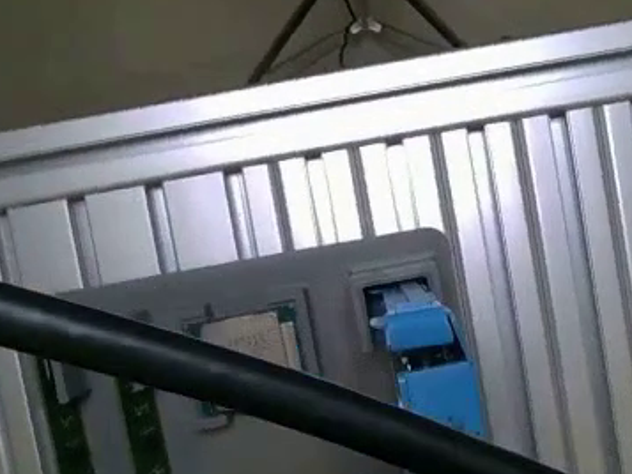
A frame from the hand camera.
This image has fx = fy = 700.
<question>If I'm looking through this camera, how far away is the surface at (197, 147) in mm?</question>
<answer>Approx. 350 millimeters.</answer>
<question>If I drew a straight line from the surface at (197, 147) to the surface at (485, 25), how long would it be in mm?</question>
<answer>Approx. 973 millimeters.</answer>
<question>Compared with the surface at (284, 108), is the surface at (485, 25) closer to the camera? Reply YES or NO.</question>
<answer>NO.</answer>
